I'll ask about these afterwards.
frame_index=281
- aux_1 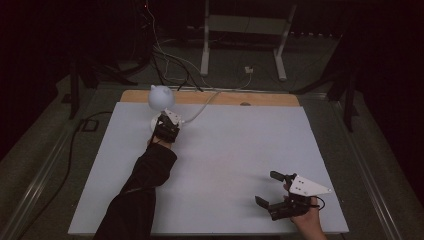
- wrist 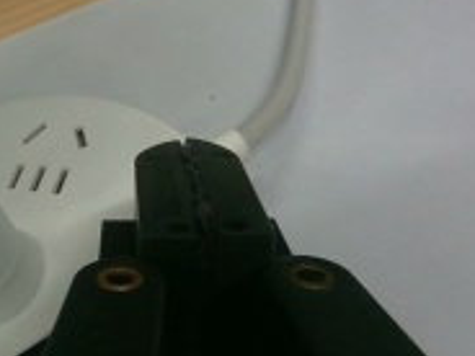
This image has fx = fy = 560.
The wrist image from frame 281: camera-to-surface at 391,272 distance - 14.8 cm.
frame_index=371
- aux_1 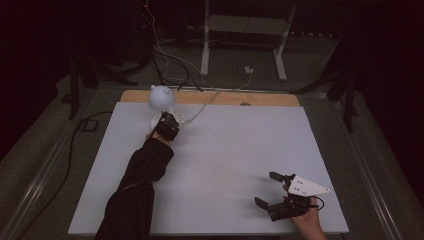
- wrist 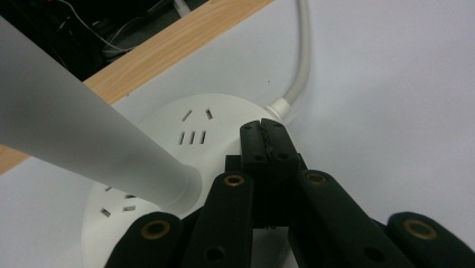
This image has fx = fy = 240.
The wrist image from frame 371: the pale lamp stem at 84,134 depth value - 6.3 cm.
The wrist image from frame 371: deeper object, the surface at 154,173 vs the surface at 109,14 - The surface at 109,14.
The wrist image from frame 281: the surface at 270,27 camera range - 20.3 cm.
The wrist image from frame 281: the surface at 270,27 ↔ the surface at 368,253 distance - 9.2 cm.
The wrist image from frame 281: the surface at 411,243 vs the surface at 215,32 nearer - The surface at 411,243.
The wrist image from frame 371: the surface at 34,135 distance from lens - 5.6 cm.
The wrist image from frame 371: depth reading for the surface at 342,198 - 6.2 cm.
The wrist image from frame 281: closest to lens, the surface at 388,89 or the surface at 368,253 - The surface at 368,253.
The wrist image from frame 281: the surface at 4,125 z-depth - 14.7 cm.
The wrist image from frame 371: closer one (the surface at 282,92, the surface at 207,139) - The surface at 207,139.
